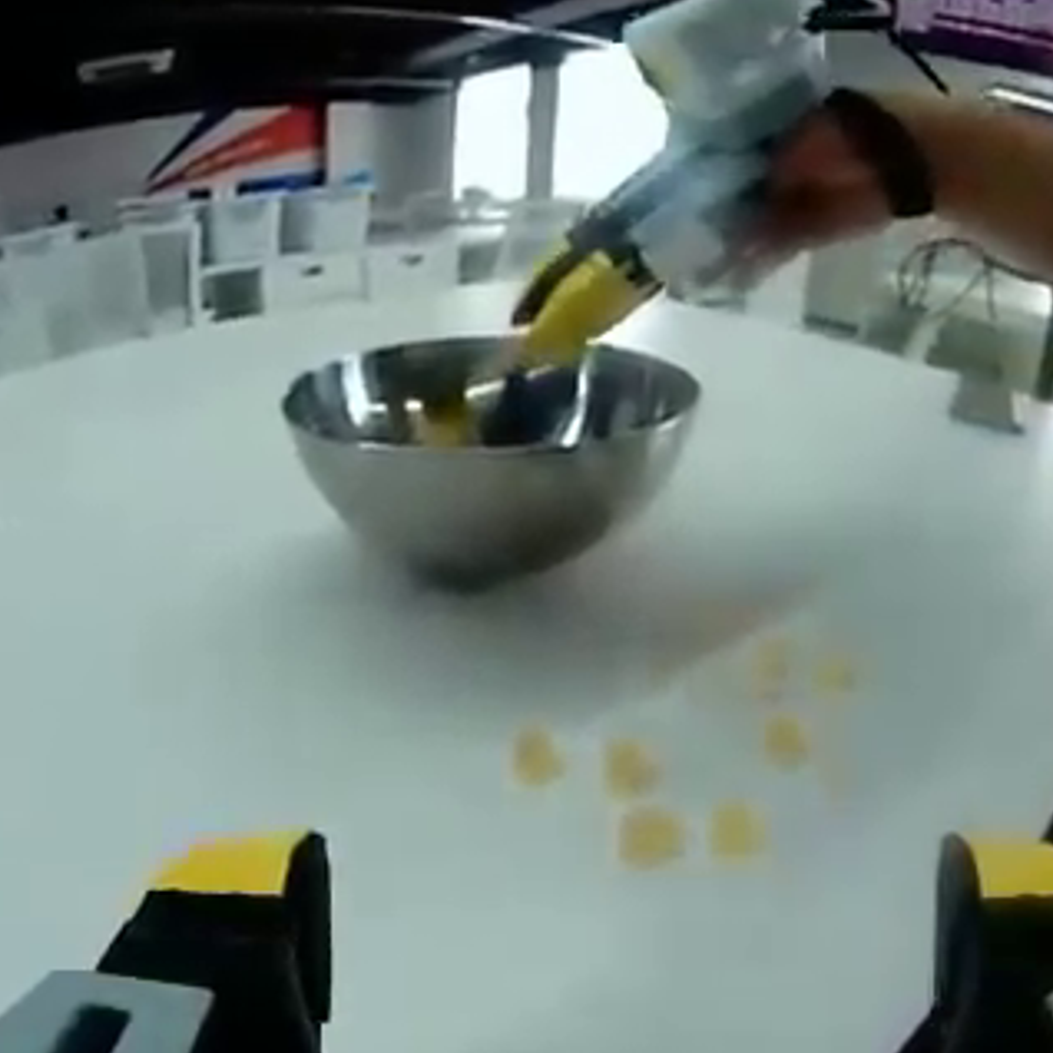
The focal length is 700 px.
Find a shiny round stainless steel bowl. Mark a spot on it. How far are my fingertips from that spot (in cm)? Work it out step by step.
Where the fingertips would meet: pixel (620, 776), depth ~ 12.4 cm
Shiny round stainless steel bowl: pixel (504, 491), depth ~ 25.3 cm
Forward = object depth - fingertip depth = 25.3 - 12.4 = 12.9 cm
Right of the fingertips ~ -4.4 cm
Down from the fingertips ~ -5.6 cm
Straight-line distance = sqrt(forward**2 + right**2 + down**2) = sqrt(12.9**2 + (-4.4)**2 + (-5.6)**2) = 14.7 cm
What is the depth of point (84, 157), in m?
5.012
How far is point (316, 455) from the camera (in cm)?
25.5
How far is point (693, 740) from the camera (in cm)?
23.9
